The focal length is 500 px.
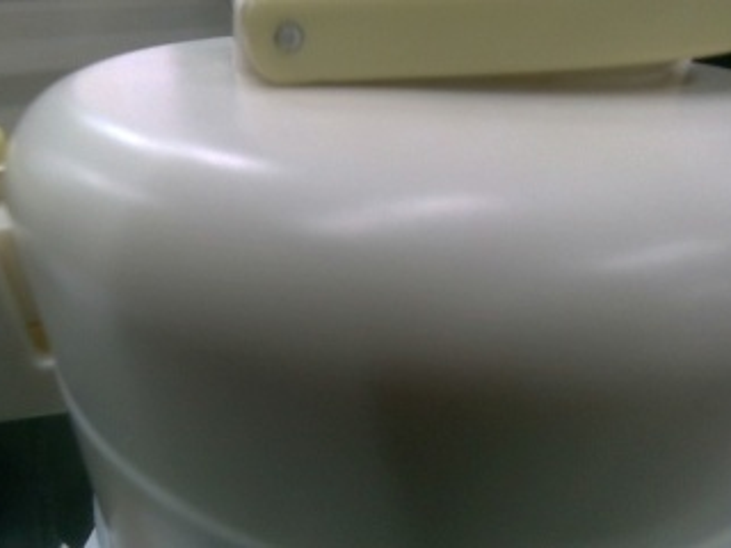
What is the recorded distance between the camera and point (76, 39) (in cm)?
117.3

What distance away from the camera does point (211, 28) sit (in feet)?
4.63

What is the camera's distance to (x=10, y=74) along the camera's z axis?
1.11 metres

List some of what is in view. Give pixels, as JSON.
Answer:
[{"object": "cream lid", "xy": [508, 39]}]

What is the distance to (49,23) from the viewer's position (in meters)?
1.12

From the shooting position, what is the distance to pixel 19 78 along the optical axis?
1.13 metres

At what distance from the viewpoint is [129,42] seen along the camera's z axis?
1.26 metres

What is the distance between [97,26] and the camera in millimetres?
1191
